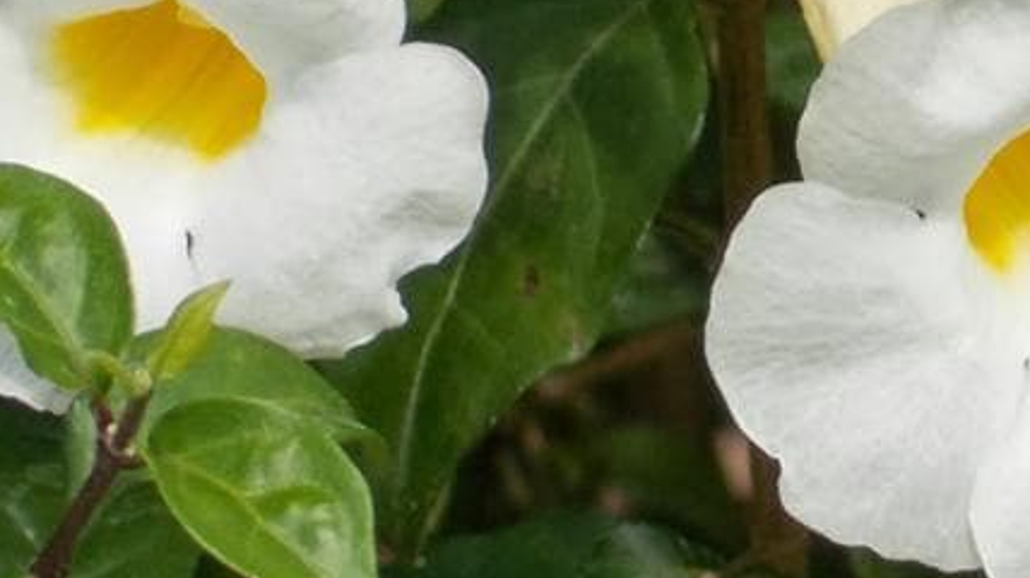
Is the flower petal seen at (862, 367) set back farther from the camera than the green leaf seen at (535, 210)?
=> No.
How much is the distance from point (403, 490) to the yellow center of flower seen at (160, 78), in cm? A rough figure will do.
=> 4 cm.
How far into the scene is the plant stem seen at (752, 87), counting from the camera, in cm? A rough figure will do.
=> 34 cm.
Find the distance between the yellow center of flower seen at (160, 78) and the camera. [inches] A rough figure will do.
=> 12 in.
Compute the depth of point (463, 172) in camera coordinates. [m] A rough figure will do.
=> 0.29 m.
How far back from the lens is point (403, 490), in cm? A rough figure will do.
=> 33 cm.
